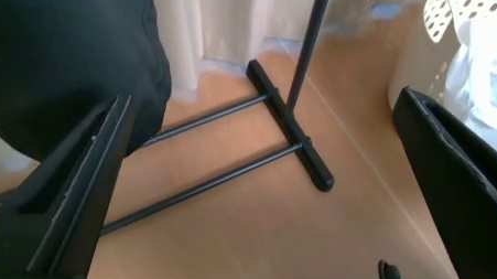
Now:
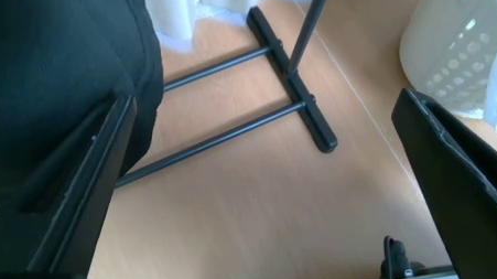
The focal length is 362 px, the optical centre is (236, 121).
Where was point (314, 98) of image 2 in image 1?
[310, 140]
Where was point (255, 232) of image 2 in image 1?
[256, 269]
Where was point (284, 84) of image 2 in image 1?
[282, 128]
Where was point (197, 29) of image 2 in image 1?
[201, 81]
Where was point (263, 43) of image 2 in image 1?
[262, 91]
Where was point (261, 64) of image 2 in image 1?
[260, 111]
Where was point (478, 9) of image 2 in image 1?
[448, 53]
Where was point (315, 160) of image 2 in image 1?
[313, 199]
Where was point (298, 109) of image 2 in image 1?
[295, 150]
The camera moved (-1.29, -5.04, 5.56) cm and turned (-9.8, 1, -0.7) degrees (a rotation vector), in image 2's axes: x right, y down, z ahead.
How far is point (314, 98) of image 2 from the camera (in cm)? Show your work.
Match in image 1: (310, 140)
Lens distortion: small
Corrected for the turn = (310, 140) rotated by (9.8, -1, 0.7) degrees = (304, 79)
Parallax in y = 79 - 98 = -19 px
Pixels from centre = 79 - 121 = -42 px
Depth = (focal length · move down - pixels from centre · move ahead) / parallax = (362 · (-5.04) - (-42) · 5.56) / (-19) = (-1824.48 - (-233.52)) / (-19) = -1590.96 / (-19) = 83.7 cm
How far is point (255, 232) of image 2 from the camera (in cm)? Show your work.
Match in image 1: (256, 269)
Lens distortion: small
Corrected for the turn = (256, 269) rotated by (9.8, -1, 0.7) degrees = (247, 201)
Parallax in y = 201 - 232 = -31 px
Pixels from centre = 201 - 121 = 80 px
Depth = (focal length · move down - pixels from centre · move ahead) / parallax = (362 · (-5.04) - 80 · 5.56) / (-31) = (-1824.48 - 444.8) / (-31) = -2269.28 / (-31) = 73.2 cm
